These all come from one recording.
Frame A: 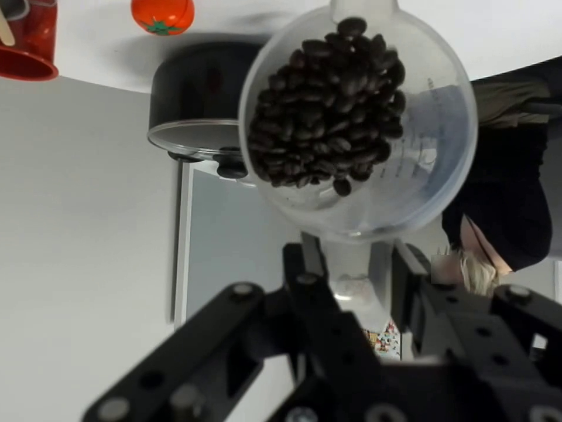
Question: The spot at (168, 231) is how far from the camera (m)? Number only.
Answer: 1.274

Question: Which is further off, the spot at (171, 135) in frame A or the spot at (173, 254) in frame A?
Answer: spot at (173, 254) in frame A

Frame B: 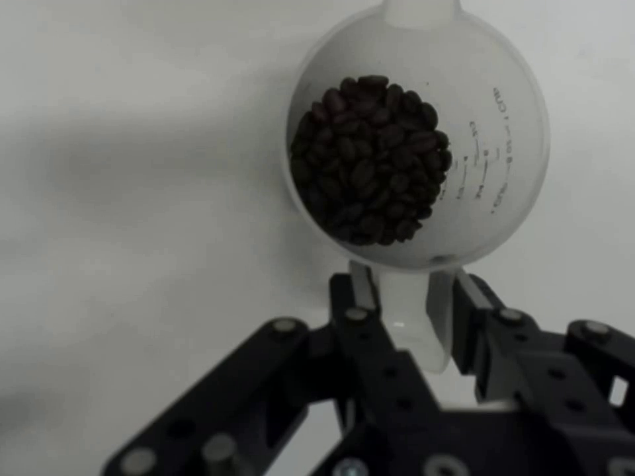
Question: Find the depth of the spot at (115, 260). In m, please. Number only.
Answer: 0.230

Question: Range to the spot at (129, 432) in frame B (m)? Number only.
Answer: 0.230

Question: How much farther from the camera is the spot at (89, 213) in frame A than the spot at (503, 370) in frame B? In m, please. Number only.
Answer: 0.879

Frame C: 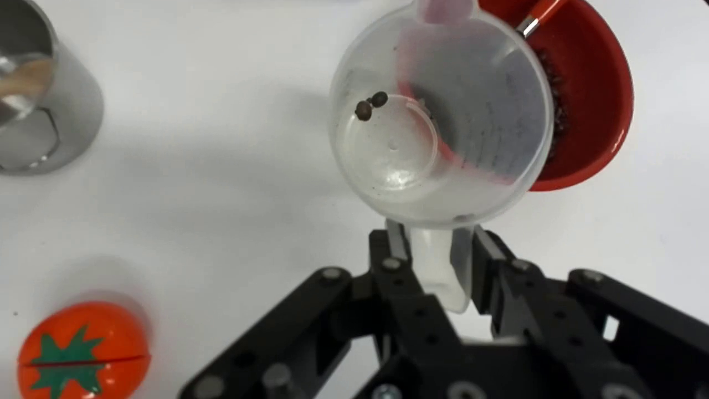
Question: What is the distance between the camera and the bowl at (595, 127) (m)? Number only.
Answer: 0.278

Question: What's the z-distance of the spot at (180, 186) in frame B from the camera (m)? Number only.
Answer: 0.233

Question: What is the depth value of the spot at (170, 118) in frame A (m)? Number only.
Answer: 0.528

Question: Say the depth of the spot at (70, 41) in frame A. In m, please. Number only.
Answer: 0.521

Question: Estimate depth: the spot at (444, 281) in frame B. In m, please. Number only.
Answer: 0.164

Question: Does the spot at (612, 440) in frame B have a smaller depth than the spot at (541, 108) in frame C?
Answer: yes

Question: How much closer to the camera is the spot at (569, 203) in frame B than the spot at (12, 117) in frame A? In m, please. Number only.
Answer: 0.567

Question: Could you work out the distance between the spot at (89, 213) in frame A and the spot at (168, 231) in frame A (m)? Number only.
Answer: 0.307

